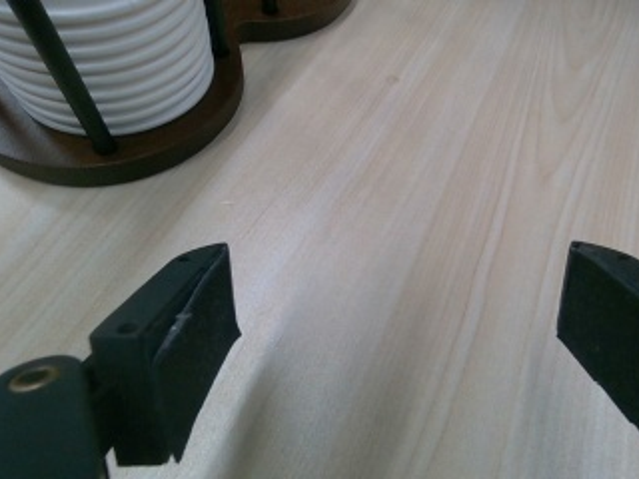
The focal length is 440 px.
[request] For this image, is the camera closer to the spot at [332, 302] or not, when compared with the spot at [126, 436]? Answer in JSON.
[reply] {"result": false}
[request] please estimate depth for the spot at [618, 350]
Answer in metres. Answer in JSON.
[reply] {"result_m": 0.075}
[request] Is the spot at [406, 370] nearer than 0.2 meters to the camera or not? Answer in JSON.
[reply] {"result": true}
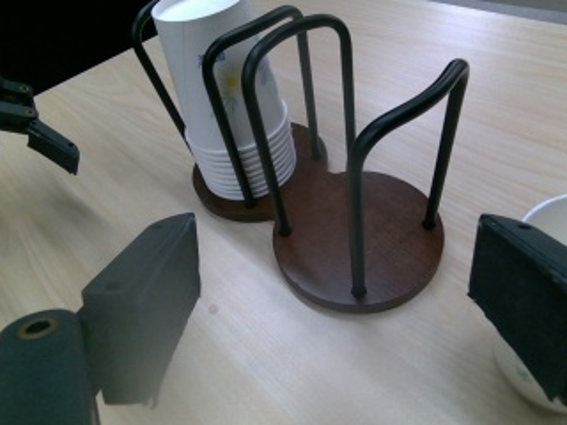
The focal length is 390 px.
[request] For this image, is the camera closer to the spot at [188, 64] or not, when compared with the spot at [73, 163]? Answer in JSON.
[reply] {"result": true}
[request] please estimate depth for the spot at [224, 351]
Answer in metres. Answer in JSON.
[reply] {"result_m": 0.217}
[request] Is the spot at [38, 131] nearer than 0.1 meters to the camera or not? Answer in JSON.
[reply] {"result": false}
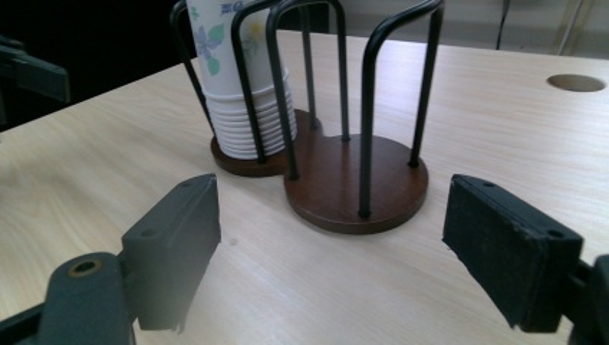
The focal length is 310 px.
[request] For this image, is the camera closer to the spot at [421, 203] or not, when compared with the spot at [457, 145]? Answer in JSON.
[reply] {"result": true}
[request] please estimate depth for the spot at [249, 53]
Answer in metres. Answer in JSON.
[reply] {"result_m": 0.219}
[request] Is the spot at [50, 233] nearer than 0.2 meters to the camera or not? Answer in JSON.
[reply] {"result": false}
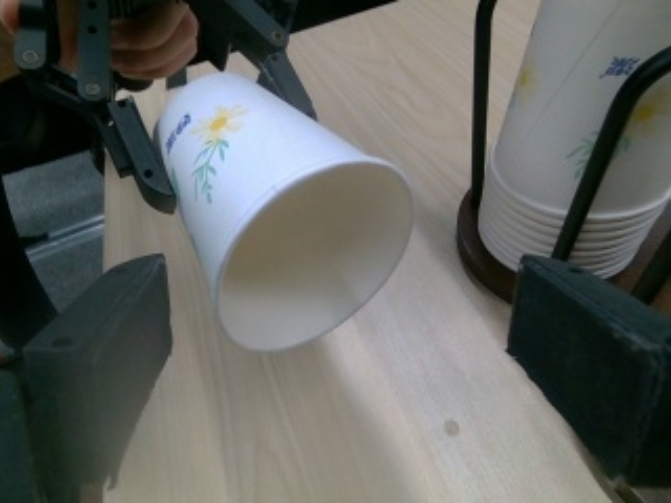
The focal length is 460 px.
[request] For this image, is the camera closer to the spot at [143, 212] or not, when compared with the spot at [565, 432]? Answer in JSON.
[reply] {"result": false}
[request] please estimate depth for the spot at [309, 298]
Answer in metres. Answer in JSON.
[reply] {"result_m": 0.154}
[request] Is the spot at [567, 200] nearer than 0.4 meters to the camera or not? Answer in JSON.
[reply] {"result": true}
